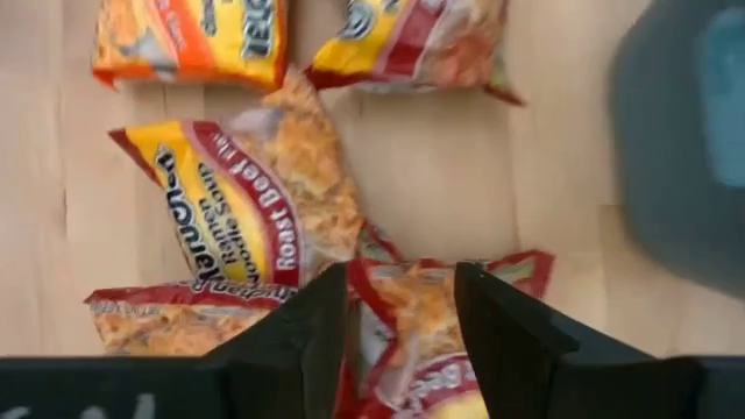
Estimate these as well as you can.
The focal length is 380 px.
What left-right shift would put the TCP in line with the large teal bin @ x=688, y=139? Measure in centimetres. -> 14.5cm right
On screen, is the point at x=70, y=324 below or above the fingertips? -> Below
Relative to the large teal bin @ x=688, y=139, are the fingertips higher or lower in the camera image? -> Lower
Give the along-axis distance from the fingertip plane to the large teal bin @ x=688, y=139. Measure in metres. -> Around 0.088m
